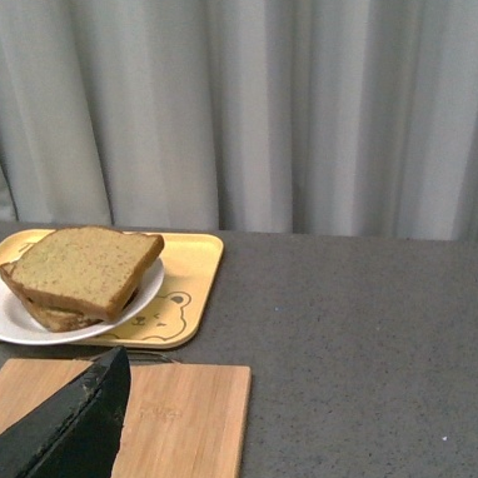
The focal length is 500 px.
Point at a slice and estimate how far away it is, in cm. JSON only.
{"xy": [80, 269], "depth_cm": 51.6}
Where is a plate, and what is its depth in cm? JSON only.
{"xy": [0, 313], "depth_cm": 52.0}
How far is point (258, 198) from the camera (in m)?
0.708
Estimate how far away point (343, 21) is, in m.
0.602
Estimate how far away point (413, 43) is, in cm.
62.2
